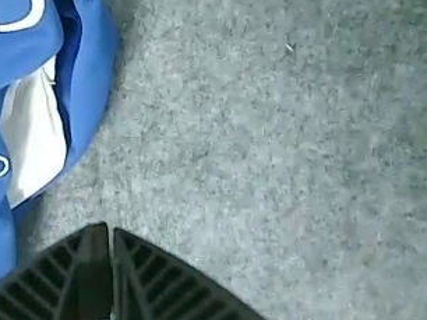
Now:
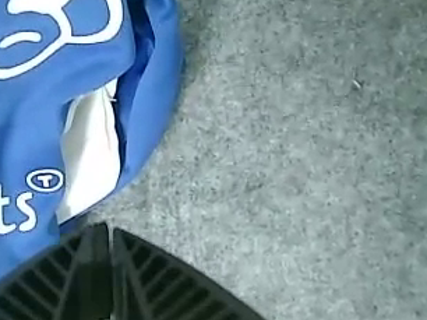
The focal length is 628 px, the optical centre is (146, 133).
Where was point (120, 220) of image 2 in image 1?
[75, 198]
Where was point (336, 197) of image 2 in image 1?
[280, 159]
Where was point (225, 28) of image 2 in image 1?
[158, 4]
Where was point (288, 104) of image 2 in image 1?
[225, 72]
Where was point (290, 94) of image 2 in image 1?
[227, 63]
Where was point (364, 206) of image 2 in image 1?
[307, 164]
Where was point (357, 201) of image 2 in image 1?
[300, 161]
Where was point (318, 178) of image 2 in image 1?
[261, 141]
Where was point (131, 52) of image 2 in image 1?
[59, 36]
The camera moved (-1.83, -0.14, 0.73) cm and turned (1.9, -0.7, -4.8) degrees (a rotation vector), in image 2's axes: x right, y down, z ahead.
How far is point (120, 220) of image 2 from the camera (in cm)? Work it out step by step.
Match in image 1: (75, 198)
Lens distortion: small
Without the rotation = (75, 198) rotated by (-1.9, 0.7, 4.8) degrees = (76, 213)
Parallax in x = 76 - 120 = -44 px
Pixels from centre = 76 - 146 = -70 px
Depth = (focal length * move right - pixels from centre * move ahead) / parallax = (628 * (-1.83) - (-70) * 0.73) / (-44) = (-1149.24 - (-51.1)) / (-44) = -1098.14 / (-44) = 25.0 cm
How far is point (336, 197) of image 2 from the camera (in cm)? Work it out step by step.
Match in image 1: (280, 159)
Lens distortion: small
Without the rotation = (280, 159) rotated by (-1.9, 0.7, 4.8) degrees = (285, 191)
Parallax in x = 285 - 336 = -51 px
Pixels from centre = 285 - 146 = 139 px
Depth = (focal length * move right - pixels from centre * move ahead) / parallax = (628 * (-1.83) - 139 * 0.73) / (-51) = (-1149.24 - 101.47) / (-51) = -1250.71 / (-51) = 24.5 cm
